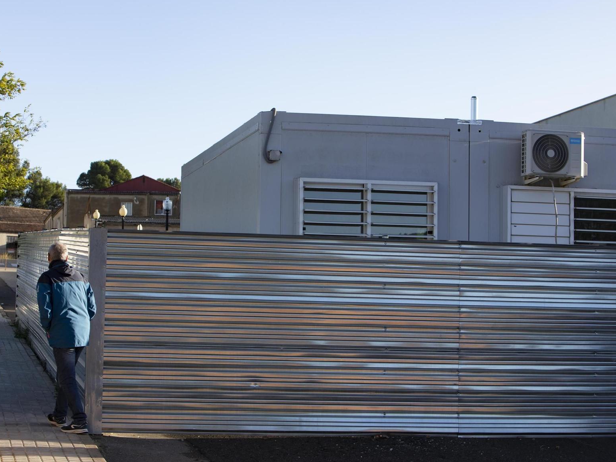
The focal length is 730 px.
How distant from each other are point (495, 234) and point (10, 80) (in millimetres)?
20859

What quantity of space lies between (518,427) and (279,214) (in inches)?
139

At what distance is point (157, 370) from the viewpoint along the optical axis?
21.7 ft

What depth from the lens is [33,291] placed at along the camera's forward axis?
38.7 feet

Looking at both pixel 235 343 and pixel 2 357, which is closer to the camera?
pixel 235 343

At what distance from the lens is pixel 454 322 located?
722 centimetres

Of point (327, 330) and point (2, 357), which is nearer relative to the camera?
point (327, 330)

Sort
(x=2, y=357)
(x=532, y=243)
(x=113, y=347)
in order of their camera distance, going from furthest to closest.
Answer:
(x=2, y=357), (x=532, y=243), (x=113, y=347)

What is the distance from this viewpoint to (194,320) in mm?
6701

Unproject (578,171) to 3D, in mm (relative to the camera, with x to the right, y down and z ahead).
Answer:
(3313, -729, 9081)

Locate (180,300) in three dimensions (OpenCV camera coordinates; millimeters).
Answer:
(-1184, 645, 6679)

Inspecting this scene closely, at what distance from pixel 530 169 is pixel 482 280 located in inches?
92.4

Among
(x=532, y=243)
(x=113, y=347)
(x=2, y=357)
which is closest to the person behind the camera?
(x=113, y=347)

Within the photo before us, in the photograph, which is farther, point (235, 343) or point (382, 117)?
point (382, 117)

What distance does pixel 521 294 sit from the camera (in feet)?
24.1

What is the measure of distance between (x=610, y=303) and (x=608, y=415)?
1.13 metres

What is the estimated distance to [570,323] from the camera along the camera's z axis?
24.4 feet

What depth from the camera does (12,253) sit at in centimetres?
7224

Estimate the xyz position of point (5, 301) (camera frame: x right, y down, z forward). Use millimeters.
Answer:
(-9778, 2265, 23107)

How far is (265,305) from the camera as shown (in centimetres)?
685

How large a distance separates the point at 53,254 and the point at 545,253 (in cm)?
482

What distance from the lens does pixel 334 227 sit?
879cm

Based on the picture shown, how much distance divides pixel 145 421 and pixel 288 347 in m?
1.48
